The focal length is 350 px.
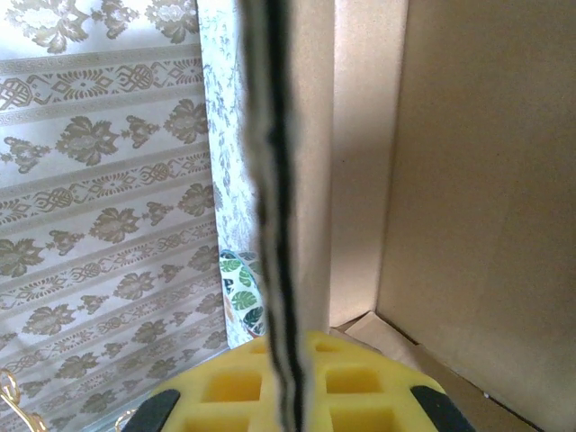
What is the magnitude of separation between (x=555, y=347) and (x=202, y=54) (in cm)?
46.6

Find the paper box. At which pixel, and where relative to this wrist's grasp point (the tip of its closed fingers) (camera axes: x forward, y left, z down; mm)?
(450, 180), offset (127, -99, -58)

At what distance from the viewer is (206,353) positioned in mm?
871

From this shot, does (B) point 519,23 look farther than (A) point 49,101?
No

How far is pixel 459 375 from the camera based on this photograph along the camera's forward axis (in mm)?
257

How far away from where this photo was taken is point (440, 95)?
209 millimetres

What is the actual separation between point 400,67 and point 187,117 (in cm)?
36.5

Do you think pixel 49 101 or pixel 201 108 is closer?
pixel 49 101

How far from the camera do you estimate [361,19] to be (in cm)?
19.9

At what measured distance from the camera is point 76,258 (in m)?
0.53

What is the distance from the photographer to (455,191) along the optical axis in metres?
0.22

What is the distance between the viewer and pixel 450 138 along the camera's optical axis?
211 mm

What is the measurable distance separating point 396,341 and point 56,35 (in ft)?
1.51

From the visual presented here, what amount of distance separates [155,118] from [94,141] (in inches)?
3.32

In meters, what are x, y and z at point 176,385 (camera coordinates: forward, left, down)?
(0.066, 0.022, 0.032)

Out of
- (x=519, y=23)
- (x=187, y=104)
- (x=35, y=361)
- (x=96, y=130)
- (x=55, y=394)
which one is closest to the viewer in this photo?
(x=519, y=23)

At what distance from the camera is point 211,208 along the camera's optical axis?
63.2 cm

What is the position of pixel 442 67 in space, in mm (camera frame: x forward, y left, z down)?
(202, -88, -86)
